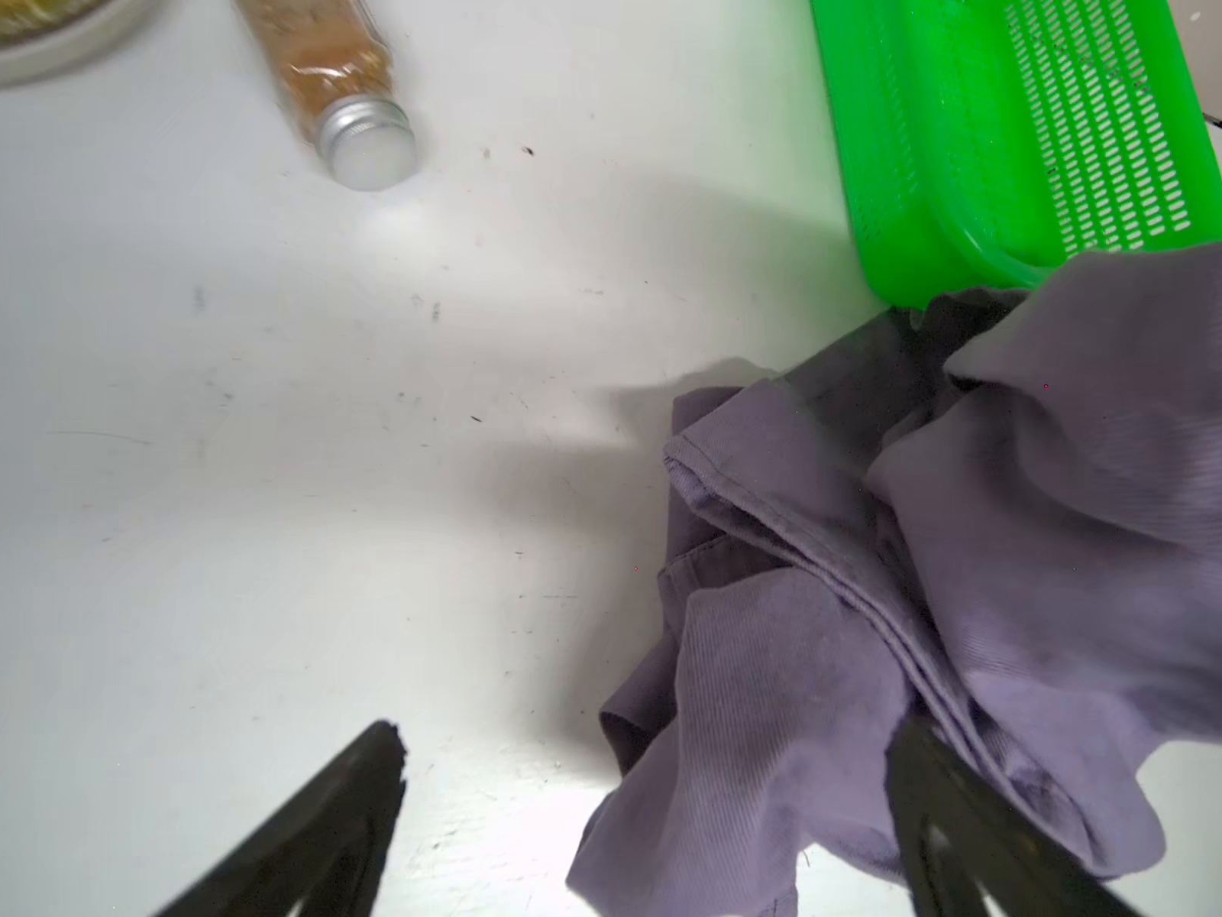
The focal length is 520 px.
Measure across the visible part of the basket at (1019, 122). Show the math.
Physical size ≈ 25.1 cm
Edges: (840, 159), (1194, 92)
Apparent size = √((1194 − 840)² + (159 − 92)²) = 360 px
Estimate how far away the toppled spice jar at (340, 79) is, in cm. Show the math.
Physical size ≈ 4.9 cm
Edges: (288, 105), (390, 55)
Apparent size = √((390 − 288)² + (105 − 55)²) = 114 px
Depth = focal length × physical size ÷ apparent size = 520 × 4.9 ÷ 114 = 22.4 cm
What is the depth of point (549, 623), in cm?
24.7
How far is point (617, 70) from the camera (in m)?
0.329
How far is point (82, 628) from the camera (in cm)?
19.4
